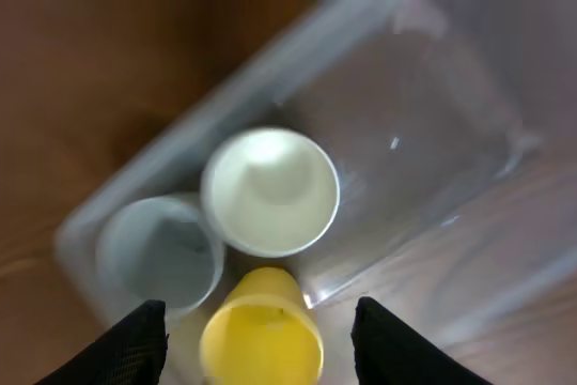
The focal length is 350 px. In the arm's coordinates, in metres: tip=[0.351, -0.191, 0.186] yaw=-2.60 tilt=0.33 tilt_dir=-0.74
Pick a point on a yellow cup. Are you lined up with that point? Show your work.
Yellow cup: at (262, 341)
Going straight down, the gripper lands at: (268, 224)
Offset right in the picture ≈ -0.004 m
Offset up in the picture ≈ -0.091 m
Picture right, in the arm's axes = (cos(yaw), sin(yaw)) = (cos(-2.60), sin(-2.60)) = (-0.857, -0.516)
Picture up, in the arm's axes = (-sin(yaw), cos(yaw)) = (0.516, -0.857)
Move = offset right × picture right + offset up × picture up = -0.004 × (-0.857, -0.516) + (-0.091) × (0.516, -0.857) = (-0.044, 0.080) m
Target = tip + move = (0.351, -0.191) + (-0.044, 0.080) = (0.307, -0.111) m
Distance to move = √((-0.044)² + 0.080²) = 0.091 m
Lined up (within 0.02 m)? 0.091 ≥ 0.02, so no
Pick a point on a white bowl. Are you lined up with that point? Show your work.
White bowl: at (268, 178)
Going straight down, the gripper lands at: (268, 224)
Offset right in the picture ≈ 0.000 m
Offset up in the picture ≈ 0.027 m
Picture right, in the arm's axes = (cos(yaw), sin(yaw)) = (cos(-2.60), sin(-2.60)) = (-0.857, -0.516)
Picture up, in the arm's axes = (-sin(yaw), cos(yaw)) = (0.516, -0.857)
Move = offset right × picture right + offset up × picture up = 0.000 × (-0.857, -0.516) + 0.027 × (0.516, -0.857) = (0.014, -0.023) m
Target = tip + move = (0.351, -0.191) + (0.014, -0.023) = (0.365, -0.214) m
Distance to move = √(0.014² + (-0.023)²) = 0.027 m
Lined up (within 0.02 m)? 0.027 ≥ 0.02, so no
